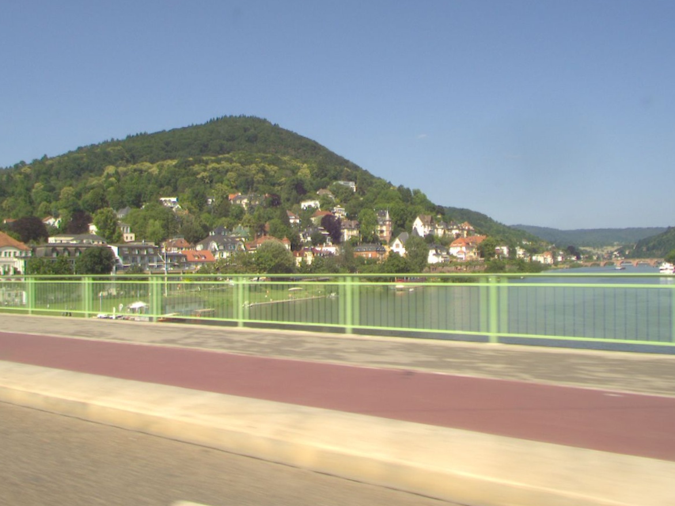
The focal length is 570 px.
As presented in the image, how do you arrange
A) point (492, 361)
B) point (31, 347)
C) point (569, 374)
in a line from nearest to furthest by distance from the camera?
point (569, 374), point (492, 361), point (31, 347)

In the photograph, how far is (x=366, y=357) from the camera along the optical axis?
8.02 metres

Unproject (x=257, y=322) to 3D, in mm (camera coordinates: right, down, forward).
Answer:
(-1598, 1329, 11086)

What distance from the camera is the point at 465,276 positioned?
912 cm

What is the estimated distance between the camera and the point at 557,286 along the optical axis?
27.9ft

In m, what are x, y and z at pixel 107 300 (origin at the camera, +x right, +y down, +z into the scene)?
(-5.57, 1.12, 13.27)

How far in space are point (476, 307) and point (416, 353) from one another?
1.44 meters

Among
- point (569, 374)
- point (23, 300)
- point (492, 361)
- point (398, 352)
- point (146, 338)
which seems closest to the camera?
point (569, 374)

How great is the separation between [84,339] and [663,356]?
9.22m

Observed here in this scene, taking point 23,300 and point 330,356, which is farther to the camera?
point 23,300

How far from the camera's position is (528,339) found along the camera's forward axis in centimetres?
858

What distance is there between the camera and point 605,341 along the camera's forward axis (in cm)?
819

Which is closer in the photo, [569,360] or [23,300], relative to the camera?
[569,360]

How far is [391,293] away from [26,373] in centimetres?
568

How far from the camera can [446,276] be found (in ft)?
30.4

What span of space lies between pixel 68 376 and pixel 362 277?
5.09 metres

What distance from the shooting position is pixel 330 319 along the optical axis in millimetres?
10393

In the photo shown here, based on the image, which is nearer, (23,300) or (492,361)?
(492,361)

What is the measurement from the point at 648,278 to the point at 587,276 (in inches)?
28.4

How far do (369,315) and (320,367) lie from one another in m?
2.71

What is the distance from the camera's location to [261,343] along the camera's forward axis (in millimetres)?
9288

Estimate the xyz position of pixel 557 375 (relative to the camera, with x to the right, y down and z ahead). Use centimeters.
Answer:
(251, 136, 673)

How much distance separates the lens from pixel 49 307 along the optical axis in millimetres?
14526
